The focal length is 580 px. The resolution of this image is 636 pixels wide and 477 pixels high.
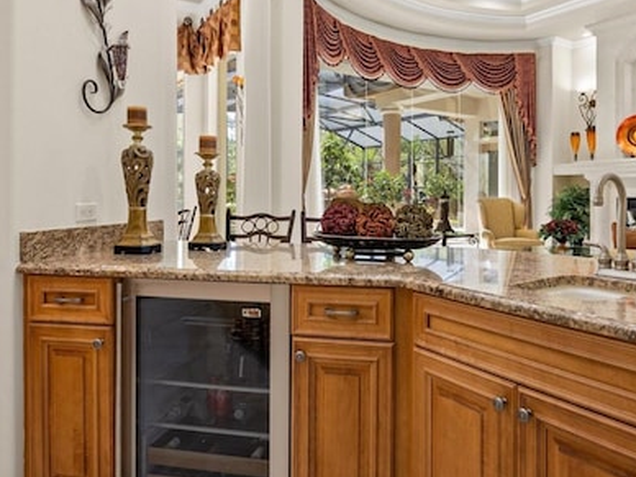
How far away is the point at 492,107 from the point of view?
8.15 metres

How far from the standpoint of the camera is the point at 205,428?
6.57 feet

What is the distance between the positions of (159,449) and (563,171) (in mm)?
6936

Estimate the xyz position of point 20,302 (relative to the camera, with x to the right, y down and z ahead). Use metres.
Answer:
(-0.97, 0.21, 2.02)

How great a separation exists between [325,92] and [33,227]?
503 centimetres

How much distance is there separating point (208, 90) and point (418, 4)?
2.68 metres

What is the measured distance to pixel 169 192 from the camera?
2.91 metres

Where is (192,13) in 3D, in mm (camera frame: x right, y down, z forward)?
(-1382, -2501, 6464)

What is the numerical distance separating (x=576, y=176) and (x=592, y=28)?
1.97 meters

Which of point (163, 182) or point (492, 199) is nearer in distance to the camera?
point (163, 182)

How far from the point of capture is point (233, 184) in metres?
6.22

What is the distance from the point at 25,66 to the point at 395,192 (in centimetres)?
579

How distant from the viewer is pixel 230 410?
206 centimetres

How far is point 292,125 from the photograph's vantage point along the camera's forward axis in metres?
4.69

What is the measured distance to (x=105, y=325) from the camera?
1.96 meters

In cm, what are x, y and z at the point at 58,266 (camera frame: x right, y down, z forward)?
(-84, 9, 199)

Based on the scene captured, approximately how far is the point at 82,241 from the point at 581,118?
7.38 m

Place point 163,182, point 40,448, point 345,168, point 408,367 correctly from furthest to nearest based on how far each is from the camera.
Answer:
point 345,168, point 163,182, point 40,448, point 408,367

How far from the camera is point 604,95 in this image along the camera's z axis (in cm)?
698

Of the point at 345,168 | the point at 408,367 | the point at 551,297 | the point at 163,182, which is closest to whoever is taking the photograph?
the point at 551,297

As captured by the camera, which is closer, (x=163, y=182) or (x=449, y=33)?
(x=163, y=182)

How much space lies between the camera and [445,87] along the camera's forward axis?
7.60 meters

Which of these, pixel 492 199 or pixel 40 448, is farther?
pixel 492 199
